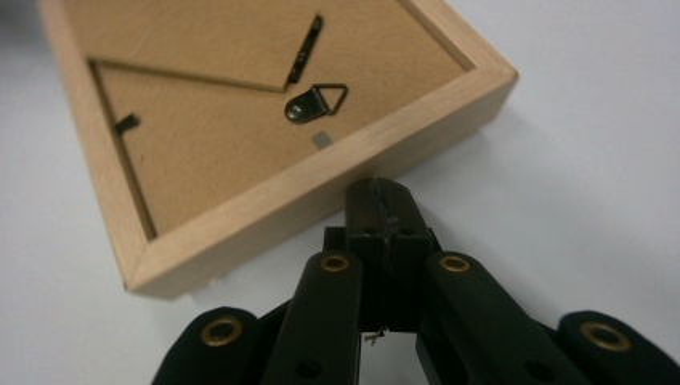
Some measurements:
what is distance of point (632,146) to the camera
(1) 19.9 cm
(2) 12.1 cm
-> (2) 12.1 cm
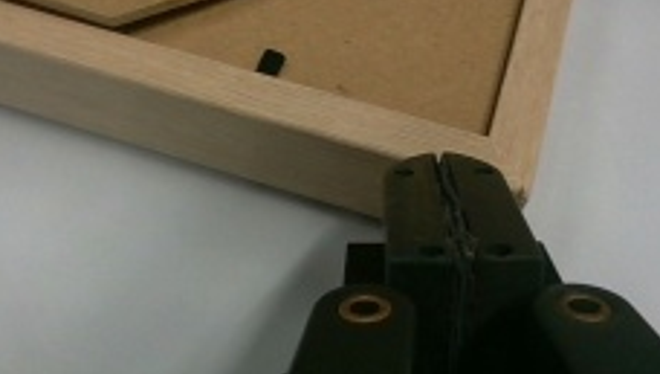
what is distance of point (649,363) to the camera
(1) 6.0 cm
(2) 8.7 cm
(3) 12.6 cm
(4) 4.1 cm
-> (1) 6.0 cm
